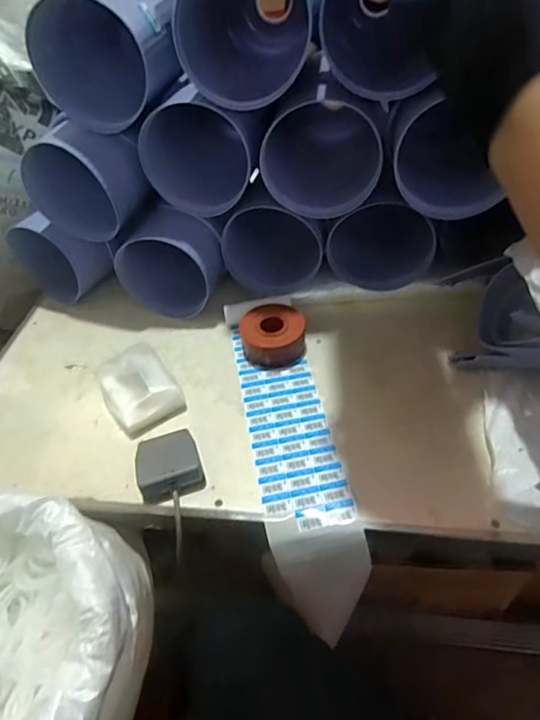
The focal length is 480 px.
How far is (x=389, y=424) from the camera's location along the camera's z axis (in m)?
0.656

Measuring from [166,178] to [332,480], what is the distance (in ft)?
1.678

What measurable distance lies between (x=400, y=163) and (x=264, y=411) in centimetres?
37.7

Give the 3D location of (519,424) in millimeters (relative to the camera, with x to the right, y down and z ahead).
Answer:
(328, 84, 634)

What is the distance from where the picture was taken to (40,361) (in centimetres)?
79.8

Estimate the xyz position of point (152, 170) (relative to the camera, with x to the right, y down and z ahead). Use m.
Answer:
(-0.176, -0.285, 0.722)

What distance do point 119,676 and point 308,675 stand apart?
56.2 cm

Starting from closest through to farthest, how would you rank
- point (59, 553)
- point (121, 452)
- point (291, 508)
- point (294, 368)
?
point (59, 553), point (291, 508), point (121, 452), point (294, 368)

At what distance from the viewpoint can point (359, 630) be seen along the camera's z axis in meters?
0.919

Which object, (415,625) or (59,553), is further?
(415,625)

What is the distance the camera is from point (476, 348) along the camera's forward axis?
69.3cm

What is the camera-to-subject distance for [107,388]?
717 mm

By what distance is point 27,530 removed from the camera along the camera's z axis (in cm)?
54.1

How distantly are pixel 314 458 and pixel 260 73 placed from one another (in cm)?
62.3

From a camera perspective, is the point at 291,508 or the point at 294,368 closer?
the point at 291,508

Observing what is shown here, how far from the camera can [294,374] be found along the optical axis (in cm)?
72.9

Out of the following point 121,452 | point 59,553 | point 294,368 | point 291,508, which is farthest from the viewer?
point 294,368

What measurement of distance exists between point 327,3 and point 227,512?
0.595 meters

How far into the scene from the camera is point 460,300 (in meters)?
0.740

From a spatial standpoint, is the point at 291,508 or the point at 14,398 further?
the point at 14,398

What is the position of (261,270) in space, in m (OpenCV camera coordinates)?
(-0.014, -0.153, 0.819)

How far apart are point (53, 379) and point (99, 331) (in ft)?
0.378

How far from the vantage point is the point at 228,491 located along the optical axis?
1.979 feet
